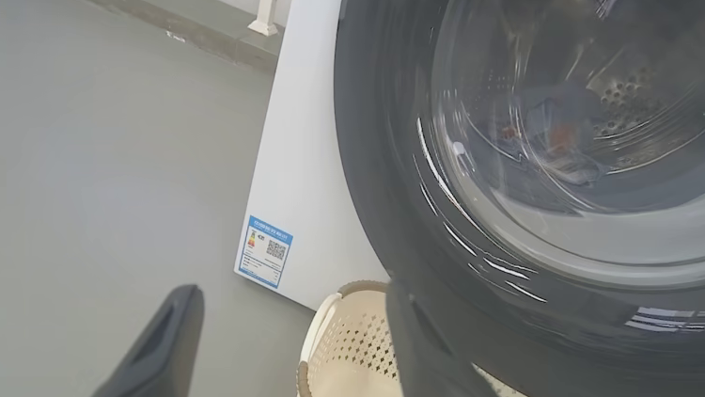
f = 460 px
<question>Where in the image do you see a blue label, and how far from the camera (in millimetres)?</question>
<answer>266,251, 589 millimetres</answer>
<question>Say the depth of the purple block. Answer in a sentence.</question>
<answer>I'd need a view that shows the purple block, and this one doesn't.</answer>
